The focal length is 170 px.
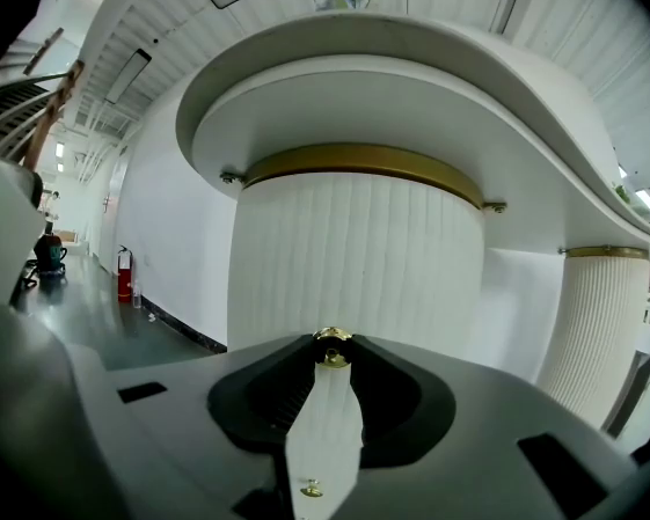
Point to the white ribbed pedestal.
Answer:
[357, 258]

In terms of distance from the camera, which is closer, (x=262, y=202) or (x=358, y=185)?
(x=358, y=185)

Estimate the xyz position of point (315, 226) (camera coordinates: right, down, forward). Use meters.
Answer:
(-0.006, -0.022, 0.113)

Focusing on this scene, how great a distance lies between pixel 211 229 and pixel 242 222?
87.2cm

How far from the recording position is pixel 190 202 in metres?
0.887

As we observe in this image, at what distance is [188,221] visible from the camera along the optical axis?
2.928ft

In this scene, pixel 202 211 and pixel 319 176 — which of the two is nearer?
pixel 319 176

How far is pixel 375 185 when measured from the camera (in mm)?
114

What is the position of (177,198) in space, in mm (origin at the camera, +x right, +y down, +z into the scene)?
(-971, -387, 927)

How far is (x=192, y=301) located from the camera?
899mm

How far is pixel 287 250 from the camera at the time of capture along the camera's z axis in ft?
0.394

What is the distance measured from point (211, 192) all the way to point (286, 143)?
97.2 cm

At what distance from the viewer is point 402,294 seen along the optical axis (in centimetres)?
11.7

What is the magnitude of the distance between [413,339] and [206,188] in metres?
1.133

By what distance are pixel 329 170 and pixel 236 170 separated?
124 mm

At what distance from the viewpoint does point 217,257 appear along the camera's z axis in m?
0.828

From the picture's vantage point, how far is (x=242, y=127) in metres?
0.104
